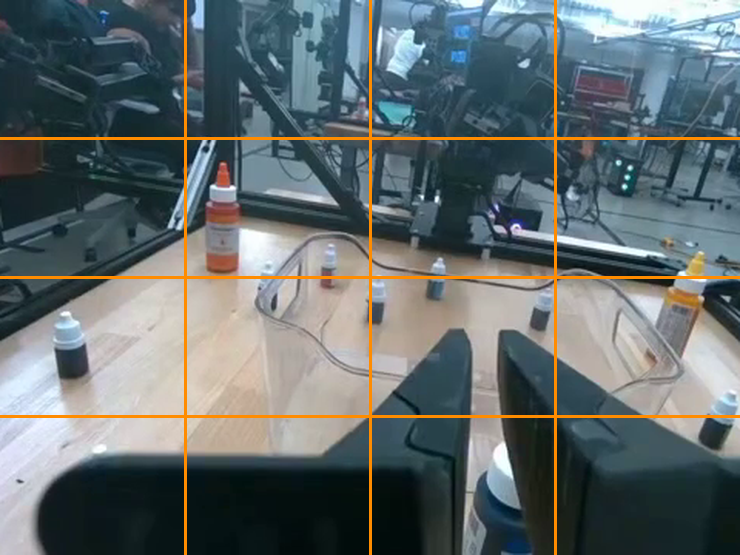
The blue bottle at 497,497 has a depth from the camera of 21.0 centimetres.
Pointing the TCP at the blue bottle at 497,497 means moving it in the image down.
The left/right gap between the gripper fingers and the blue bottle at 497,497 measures 1.8 centimetres right.
